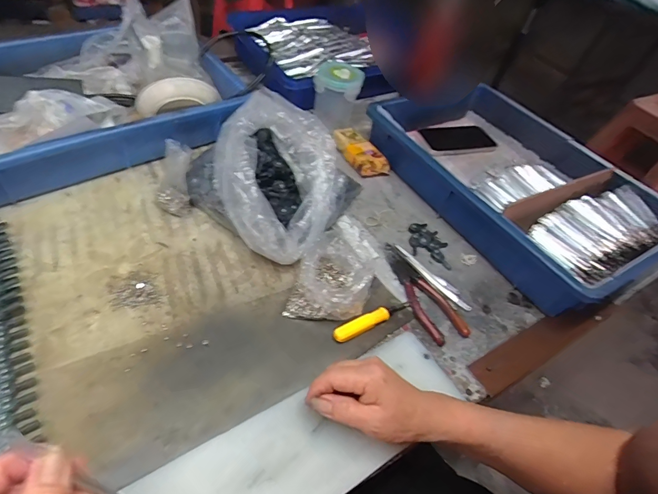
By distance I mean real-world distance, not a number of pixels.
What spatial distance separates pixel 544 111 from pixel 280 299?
2.453 metres

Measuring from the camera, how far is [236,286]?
0.453 m

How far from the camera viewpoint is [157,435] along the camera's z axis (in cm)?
33.6

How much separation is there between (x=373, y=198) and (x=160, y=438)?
0.428 meters

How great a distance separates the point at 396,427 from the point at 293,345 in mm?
143

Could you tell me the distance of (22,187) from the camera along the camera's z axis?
1.456ft

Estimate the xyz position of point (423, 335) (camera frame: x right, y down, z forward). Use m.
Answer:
(0.109, 0.103, 0.457)

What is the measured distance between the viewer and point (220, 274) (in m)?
0.465

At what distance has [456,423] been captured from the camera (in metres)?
0.334

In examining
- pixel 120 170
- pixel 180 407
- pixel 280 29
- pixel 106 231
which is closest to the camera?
pixel 180 407

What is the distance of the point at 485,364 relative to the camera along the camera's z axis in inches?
17.46

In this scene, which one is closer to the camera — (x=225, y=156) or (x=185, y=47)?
(x=225, y=156)

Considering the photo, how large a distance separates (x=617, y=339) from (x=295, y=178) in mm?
1154

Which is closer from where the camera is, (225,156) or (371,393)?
(371,393)

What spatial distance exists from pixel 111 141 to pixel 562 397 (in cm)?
124.6

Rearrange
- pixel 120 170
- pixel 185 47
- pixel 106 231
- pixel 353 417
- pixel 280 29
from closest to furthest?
1. pixel 353 417
2. pixel 106 231
3. pixel 120 170
4. pixel 185 47
5. pixel 280 29

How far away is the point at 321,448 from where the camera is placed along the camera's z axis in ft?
1.120

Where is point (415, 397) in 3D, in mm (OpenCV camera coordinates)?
(74, 130, 337)

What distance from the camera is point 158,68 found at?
21.44 inches

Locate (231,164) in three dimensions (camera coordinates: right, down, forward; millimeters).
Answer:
(-124, -105, 475)

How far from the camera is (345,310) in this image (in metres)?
0.424

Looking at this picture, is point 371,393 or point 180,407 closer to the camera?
point 371,393

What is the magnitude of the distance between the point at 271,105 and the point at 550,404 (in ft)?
3.599
